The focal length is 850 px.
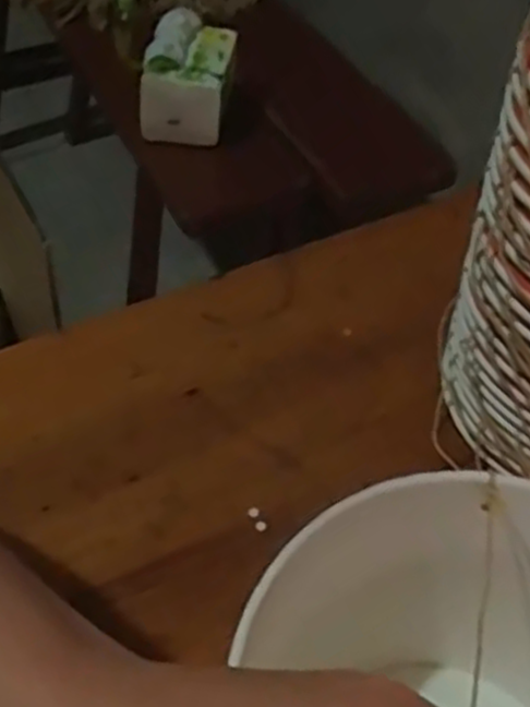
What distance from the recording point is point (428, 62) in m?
1.21

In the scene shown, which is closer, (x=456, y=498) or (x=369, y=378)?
(x=456, y=498)

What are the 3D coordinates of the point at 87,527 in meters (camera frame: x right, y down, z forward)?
(-0.090, 0.088, 0.442)

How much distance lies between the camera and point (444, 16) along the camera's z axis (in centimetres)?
116.6

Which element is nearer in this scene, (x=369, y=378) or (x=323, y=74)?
(x=369, y=378)

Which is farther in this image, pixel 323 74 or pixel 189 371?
pixel 323 74

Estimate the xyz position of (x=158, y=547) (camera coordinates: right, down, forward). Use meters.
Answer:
(-0.053, 0.097, 0.436)

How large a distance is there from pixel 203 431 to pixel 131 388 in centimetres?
5.1

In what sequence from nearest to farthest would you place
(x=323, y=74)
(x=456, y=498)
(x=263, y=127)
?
(x=456, y=498) < (x=263, y=127) < (x=323, y=74)

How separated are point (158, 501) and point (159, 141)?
0.66 meters

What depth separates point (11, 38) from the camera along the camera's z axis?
151.2 cm

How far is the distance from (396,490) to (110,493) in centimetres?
19.8

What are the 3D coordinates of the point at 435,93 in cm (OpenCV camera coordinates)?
(25.0, -38.1, 122.8)

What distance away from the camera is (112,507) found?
44.9 centimetres

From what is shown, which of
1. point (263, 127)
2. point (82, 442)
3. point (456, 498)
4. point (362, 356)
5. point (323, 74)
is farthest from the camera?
point (323, 74)

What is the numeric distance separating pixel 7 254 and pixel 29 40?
24.14 inches

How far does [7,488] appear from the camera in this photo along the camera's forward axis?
0.45 meters

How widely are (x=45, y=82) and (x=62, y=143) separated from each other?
129 millimetres

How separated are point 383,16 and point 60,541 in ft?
3.17

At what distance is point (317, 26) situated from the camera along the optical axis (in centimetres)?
118.0

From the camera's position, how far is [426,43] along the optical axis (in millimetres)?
1189

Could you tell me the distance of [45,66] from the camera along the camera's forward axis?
5.177 ft

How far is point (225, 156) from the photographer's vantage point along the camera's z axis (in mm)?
1032
